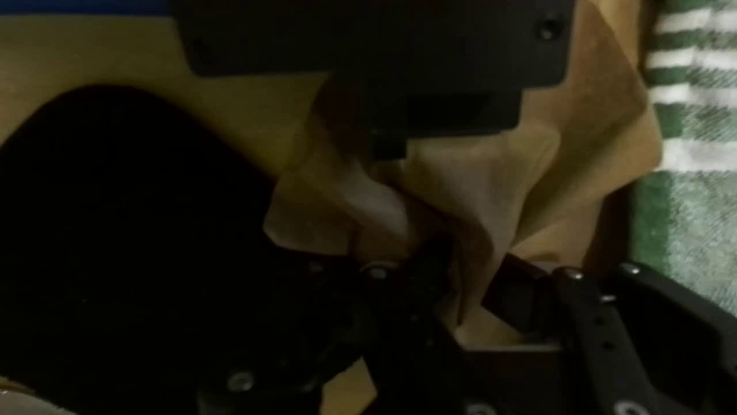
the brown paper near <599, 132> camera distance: 0.137 meters
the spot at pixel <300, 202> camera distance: 0.151 meters
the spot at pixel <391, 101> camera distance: 0.101 meters
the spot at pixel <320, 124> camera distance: 0.138 meters
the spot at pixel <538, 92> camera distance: 0.133 meters
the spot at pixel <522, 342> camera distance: 0.098 meters
